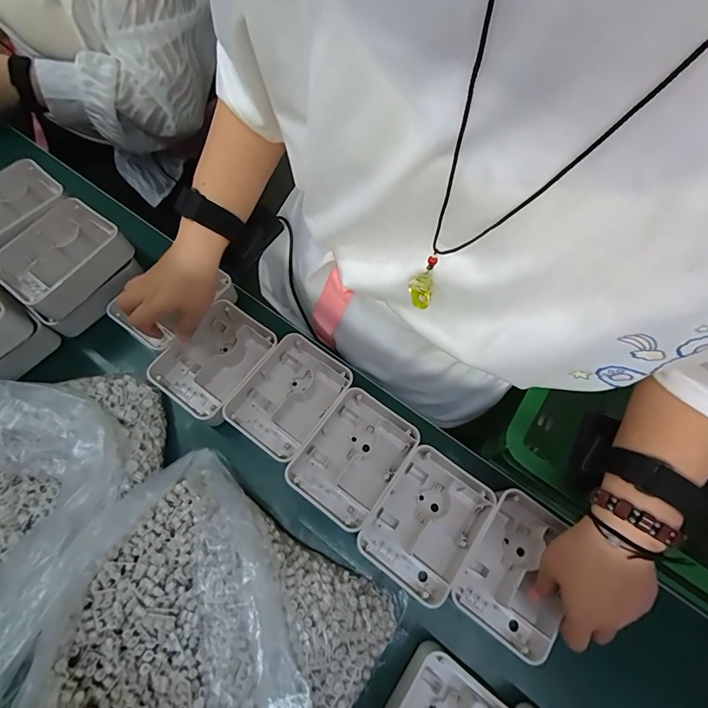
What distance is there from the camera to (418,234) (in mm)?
230

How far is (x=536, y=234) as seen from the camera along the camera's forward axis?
185 millimetres

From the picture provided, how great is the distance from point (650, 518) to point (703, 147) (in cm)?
24.8

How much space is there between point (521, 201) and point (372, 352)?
0.792ft

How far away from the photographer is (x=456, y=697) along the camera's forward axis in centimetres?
36.1

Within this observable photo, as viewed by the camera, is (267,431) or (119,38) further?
(119,38)

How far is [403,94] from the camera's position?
17.0 centimetres

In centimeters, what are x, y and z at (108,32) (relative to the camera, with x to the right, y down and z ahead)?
(-36.8, -48.2, 58.3)

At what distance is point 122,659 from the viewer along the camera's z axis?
333mm

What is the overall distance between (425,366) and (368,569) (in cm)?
22.3

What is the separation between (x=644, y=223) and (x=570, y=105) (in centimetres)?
5.5

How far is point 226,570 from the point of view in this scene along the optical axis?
0.332 metres

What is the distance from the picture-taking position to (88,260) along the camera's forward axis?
43.7 cm

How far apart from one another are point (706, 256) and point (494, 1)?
12.3cm

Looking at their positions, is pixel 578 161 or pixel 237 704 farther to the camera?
pixel 237 704

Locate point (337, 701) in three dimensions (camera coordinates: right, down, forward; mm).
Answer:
(-14, 286, 320)

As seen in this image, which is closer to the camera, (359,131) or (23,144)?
(359,131)

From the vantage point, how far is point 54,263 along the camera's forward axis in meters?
0.448

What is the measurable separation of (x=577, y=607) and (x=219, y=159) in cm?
46.8

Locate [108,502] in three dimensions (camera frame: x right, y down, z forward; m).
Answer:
(-0.225, 0.136, 0.356)

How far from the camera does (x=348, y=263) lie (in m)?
0.303

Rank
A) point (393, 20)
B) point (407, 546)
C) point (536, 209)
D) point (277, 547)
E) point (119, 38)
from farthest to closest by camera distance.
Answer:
point (119, 38), point (407, 546), point (277, 547), point (536, 209), point (393, 20)

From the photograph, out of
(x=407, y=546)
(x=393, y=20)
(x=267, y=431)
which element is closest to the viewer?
(x=393, y=20)
